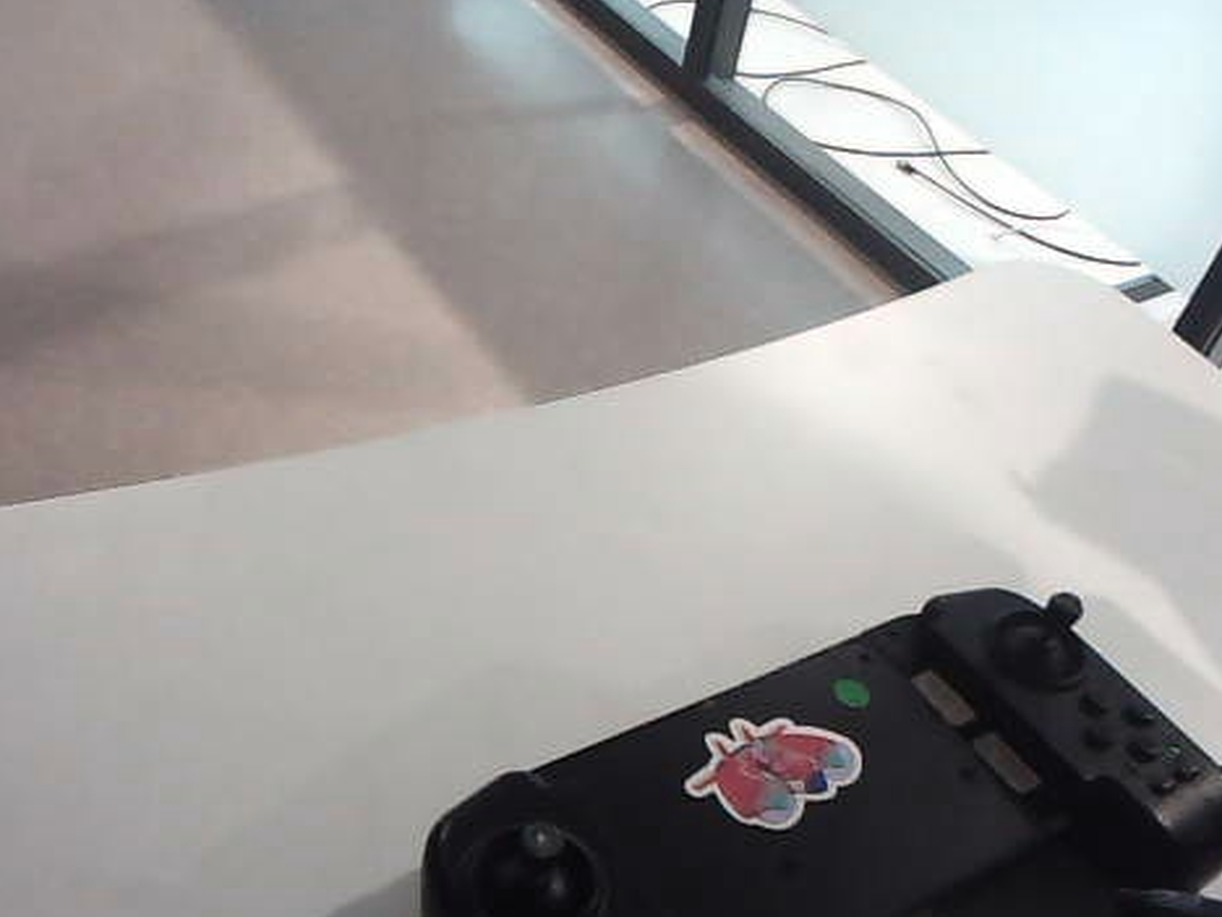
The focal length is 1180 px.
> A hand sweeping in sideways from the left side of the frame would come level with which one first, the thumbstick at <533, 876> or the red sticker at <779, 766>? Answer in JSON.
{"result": "the thumbstick"}
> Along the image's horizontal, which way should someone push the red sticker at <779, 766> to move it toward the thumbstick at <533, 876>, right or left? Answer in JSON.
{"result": "left"}
